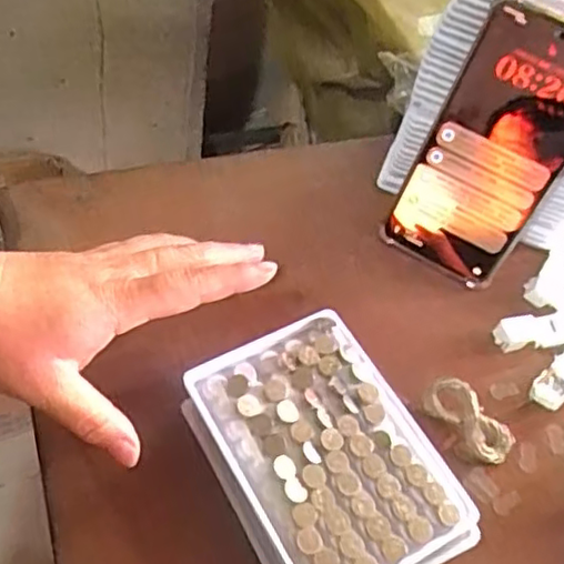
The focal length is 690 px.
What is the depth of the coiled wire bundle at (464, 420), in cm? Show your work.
Edges: (432, 383), (504, 462)
Real size ≈ 6.0 cm
Apparent size = sqrt((504 - 432)^2 + (462 - 383)^2) = 107 px
Distance from the camera = focal length * real size / apparent size = 690 * 6.0 / 107 = 38.7 cm
